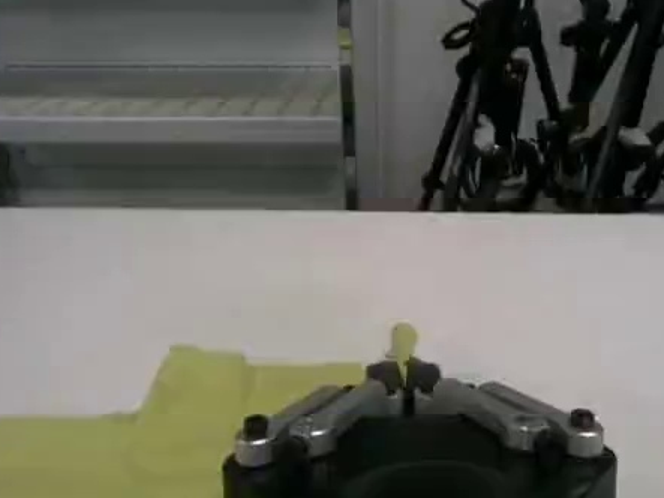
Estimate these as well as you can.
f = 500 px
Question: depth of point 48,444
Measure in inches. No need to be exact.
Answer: 8 in.

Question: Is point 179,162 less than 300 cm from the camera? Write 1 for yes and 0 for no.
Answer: 1

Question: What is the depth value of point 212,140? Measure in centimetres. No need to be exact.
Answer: 82 cm.

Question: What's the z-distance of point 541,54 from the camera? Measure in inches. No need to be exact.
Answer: 33 in.

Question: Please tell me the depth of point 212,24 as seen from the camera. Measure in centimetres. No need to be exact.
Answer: 111 cm.

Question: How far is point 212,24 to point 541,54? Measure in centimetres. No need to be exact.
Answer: 69 cm.

